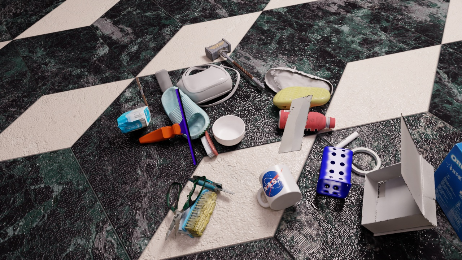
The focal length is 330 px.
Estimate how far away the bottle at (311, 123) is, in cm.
106.7
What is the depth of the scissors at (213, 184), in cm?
97.6
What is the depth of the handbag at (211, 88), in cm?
124.7
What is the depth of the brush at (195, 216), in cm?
91.7
